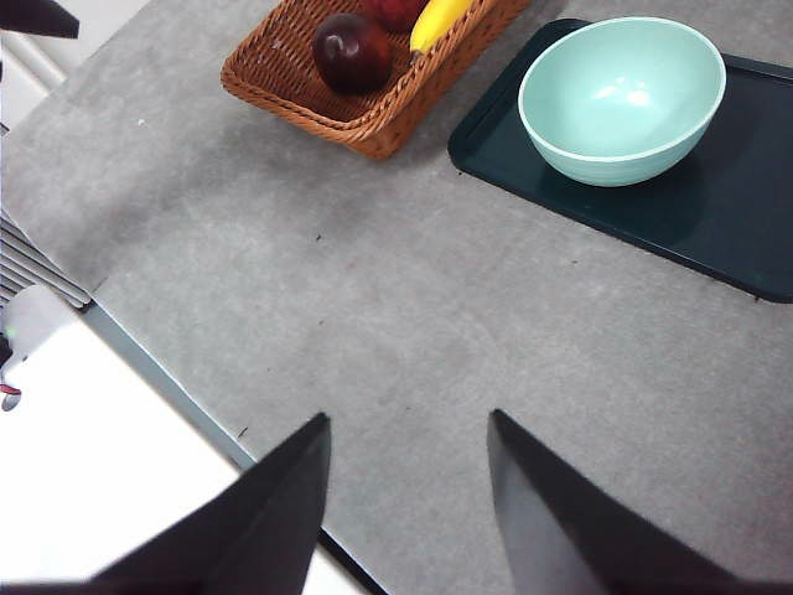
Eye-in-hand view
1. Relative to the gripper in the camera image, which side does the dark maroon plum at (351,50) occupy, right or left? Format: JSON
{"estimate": "left"}
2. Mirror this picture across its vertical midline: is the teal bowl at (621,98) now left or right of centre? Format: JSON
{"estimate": "left"}
